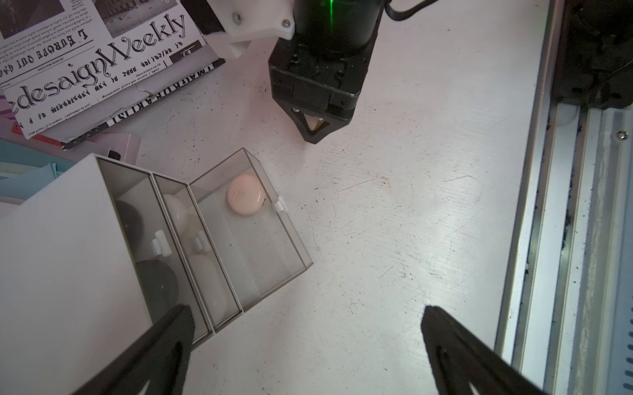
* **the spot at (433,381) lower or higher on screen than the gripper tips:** lower
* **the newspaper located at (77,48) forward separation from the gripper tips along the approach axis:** 268 millimeters
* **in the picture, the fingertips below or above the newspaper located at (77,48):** below
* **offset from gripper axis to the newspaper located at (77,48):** 306 millimeters to the left, 116 millimeters up
